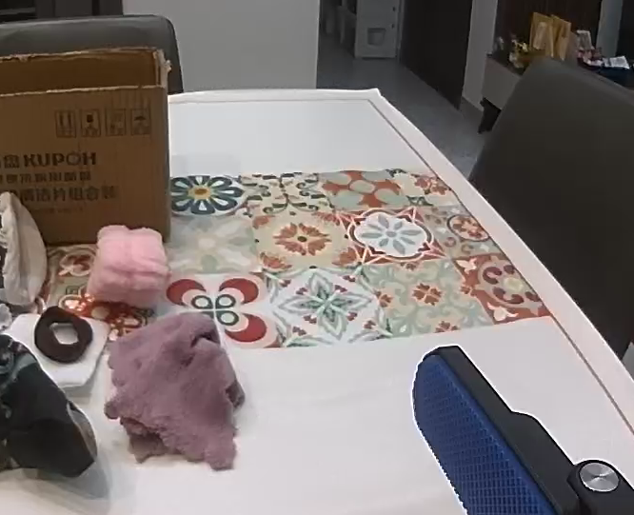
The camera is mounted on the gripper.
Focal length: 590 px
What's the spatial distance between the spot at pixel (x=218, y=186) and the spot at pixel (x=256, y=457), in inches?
14
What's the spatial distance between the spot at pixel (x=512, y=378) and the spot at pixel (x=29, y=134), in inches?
17
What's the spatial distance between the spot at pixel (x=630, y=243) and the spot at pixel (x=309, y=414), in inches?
17
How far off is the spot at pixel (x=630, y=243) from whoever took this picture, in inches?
23
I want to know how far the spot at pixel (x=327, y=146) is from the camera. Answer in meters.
0.76
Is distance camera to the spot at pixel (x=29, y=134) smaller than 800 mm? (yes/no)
yes
